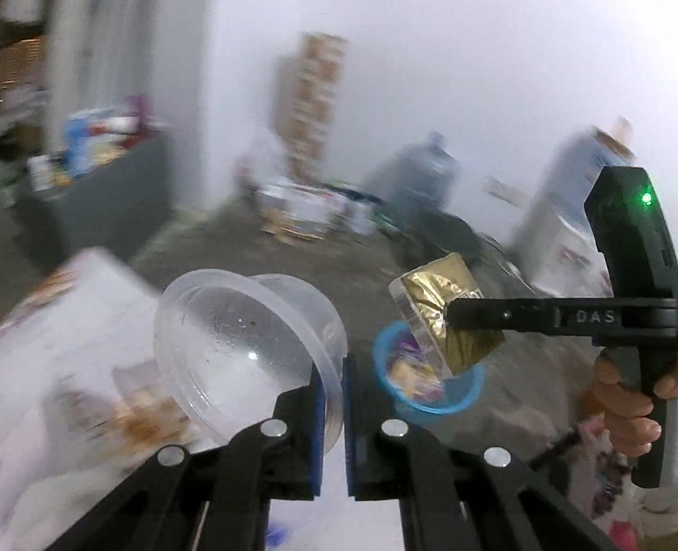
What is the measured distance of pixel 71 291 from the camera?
332 mm

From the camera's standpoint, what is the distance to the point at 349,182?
170.1cm

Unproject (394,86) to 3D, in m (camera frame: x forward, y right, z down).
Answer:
(1.325, 0.256, -0.870)

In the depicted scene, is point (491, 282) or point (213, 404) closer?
point (213, 404)

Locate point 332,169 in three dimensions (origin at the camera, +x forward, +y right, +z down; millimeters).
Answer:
(1685, -32, -560)

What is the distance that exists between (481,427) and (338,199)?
1056 mm

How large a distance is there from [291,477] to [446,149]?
62.64 inches

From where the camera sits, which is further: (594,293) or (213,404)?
(594,293)

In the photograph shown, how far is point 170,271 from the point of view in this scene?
42.43 inches

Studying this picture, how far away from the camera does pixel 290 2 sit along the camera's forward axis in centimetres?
116.0

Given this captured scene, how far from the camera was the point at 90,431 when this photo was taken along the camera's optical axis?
22.7 centimetres

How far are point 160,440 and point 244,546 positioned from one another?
0.273 meters

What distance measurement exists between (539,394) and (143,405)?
3.733ft

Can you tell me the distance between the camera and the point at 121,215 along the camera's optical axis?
93.9 centimetres

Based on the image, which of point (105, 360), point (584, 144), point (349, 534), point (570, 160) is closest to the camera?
point (349, 534)

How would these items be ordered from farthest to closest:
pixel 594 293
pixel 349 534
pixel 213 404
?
pixel 594 293, pixel 349 534, pixel 213 404

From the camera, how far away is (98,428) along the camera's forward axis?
0.762ft

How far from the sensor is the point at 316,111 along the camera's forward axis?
4.501 ft

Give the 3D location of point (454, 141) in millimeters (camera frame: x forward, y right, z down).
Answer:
(1390, 541, -628)

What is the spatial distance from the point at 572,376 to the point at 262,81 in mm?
1836

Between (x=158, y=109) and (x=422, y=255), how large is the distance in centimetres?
124.0

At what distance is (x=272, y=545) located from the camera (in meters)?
0.197

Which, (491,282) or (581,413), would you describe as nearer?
(581,413)
